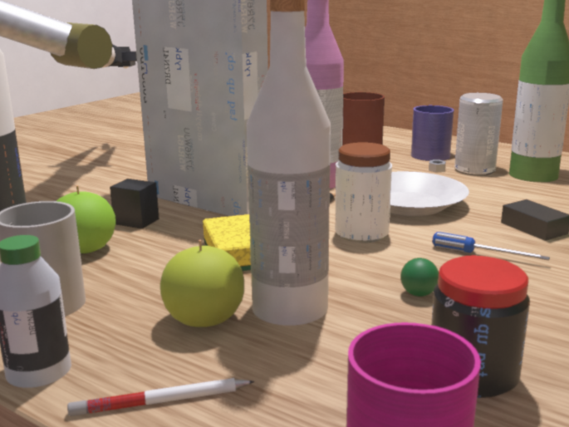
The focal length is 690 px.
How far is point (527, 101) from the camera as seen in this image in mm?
1031

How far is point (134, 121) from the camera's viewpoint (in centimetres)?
148.1

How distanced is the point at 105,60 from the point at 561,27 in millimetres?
654

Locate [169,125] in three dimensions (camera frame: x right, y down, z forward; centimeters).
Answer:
(-15.8, -12.1, 95.0)

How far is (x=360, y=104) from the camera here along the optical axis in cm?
120.4

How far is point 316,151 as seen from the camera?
60.4cm

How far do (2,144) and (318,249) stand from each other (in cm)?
35.0

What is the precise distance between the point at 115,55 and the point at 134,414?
2.240ft

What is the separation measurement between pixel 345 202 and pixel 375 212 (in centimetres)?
3.8

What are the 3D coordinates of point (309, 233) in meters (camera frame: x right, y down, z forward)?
(0.023, 0.018, 0.626)

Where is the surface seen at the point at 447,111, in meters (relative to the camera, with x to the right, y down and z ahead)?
(0.283, -0.177, 1.195)

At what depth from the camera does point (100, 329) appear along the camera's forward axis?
65.2 centimetres

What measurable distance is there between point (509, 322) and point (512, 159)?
0.62 m

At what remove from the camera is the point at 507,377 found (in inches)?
20.95

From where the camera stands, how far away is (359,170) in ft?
2.64

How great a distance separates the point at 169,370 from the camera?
1.918 feet

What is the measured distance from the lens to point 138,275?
762 mm

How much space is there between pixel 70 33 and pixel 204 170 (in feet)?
0.83
